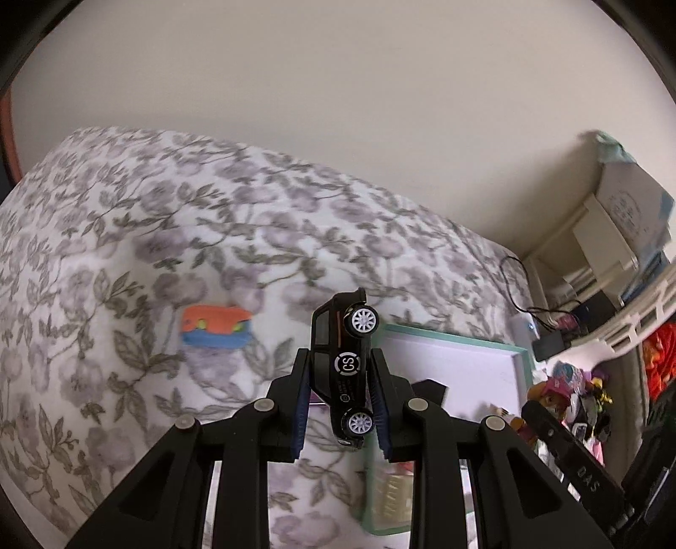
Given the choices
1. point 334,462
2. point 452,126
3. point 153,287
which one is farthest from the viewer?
point 452,126

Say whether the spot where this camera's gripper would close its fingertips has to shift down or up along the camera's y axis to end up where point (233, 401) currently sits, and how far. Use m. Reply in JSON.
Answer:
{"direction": "down", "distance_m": 0.070}

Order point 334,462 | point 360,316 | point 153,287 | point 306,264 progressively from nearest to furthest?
point 360,316, point 334,462, point 153,287, point 306,264

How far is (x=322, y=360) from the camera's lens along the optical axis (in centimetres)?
10.9

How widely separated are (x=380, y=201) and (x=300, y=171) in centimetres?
15.4

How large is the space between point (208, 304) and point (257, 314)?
0.185ft

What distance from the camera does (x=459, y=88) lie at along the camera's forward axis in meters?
0.311

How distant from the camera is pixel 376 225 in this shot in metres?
0.405

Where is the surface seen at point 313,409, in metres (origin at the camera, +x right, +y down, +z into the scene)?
(-0.024, 0.118, 0.238)

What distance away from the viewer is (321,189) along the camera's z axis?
16.15 inches

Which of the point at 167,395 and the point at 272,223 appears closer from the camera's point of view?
the point at 167,395

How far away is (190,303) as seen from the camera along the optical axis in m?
0.249

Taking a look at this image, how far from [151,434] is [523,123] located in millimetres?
722

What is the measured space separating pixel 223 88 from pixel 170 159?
0.171 metres

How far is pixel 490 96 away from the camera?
30.6cm

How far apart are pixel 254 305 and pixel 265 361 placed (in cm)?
6.5

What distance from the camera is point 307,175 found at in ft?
1.384

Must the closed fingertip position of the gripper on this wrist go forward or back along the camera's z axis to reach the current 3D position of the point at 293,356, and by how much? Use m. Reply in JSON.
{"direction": "forward", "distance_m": 0.129}

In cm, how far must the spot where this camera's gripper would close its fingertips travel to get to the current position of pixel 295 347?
14.3

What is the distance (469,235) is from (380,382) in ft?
1.674

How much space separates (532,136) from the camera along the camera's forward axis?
34.0cm

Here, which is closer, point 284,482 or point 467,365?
point 284,482

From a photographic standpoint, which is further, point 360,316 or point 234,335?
point 234,335

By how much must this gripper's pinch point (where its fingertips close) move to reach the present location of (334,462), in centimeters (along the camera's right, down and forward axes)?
(-0.2, 13.4, 8.4)

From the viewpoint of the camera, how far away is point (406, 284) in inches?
14.17

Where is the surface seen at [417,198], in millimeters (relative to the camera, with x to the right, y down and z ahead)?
(169, -192, 503)

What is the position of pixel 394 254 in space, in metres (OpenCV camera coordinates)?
(0.087, -0.053, 0.382)
